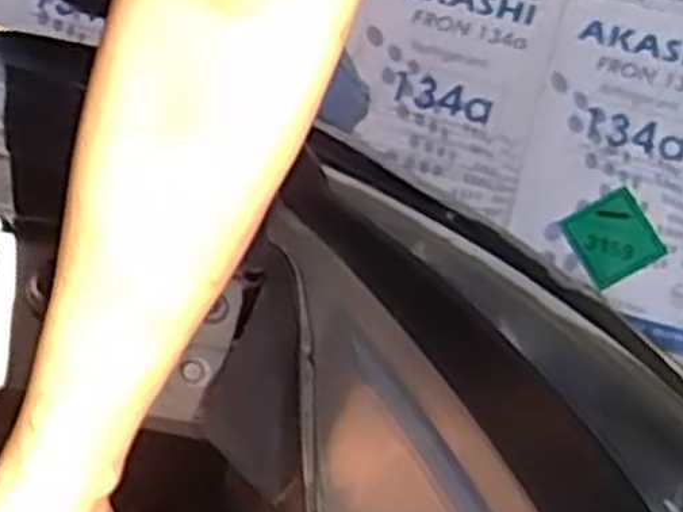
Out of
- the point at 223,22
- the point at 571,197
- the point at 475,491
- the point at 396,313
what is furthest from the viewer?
the point at 571,197

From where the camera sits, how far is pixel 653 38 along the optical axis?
1.27 meters

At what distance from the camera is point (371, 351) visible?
47.2 cm

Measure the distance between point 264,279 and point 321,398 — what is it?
70mm

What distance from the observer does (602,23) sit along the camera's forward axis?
1281 millimetres

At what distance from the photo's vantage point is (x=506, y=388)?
430 millimetres

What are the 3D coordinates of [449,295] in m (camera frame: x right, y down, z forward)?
(0.050, 0.018, 0.473)

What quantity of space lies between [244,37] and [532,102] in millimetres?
1021

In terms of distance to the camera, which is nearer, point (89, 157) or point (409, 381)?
point (89, 157)

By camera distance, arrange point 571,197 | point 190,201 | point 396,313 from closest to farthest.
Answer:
point 190,201 → point 396,313 → point 571,197

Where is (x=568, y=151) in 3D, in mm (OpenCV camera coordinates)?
(284, -131, 1263)

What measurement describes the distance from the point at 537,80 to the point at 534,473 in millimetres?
943

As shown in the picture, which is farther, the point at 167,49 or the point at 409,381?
the point at 409,381

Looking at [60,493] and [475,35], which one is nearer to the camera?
[60,493]

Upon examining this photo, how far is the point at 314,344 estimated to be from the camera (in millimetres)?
485

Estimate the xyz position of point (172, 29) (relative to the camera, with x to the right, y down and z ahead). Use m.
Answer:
(-0.053, -0.071, 0.316)

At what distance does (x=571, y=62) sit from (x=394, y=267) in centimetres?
86.9

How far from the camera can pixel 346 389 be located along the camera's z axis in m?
0.47

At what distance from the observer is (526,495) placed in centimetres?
40.8

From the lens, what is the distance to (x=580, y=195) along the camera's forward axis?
1242mm

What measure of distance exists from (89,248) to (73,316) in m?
0.04

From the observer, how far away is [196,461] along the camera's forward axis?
0.65 m

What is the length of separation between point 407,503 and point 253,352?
106mm
